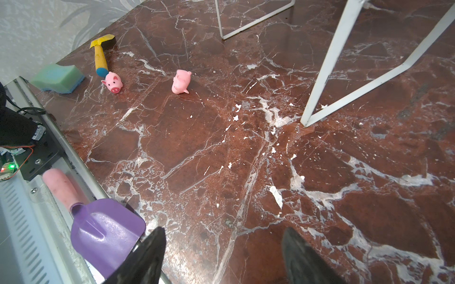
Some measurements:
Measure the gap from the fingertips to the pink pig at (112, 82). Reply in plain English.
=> Something like 0.391 meters.
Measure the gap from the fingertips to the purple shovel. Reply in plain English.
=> Something like 0.192 meters.
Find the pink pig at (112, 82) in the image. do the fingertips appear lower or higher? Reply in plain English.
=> The fingertips are lower in the image.
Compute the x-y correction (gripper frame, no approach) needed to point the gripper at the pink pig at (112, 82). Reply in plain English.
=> It's 0.234 meters to the left and 0.041 meters up.
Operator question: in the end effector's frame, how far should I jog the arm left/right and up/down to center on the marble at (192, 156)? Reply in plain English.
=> The alignment correction needed for the marble at (192, 156) in the tool frame is 0.045 meters to the left and 0.046 meters down.
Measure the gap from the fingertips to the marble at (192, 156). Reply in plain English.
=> Something like 0.172 meters.
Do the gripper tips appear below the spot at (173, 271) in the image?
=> No.
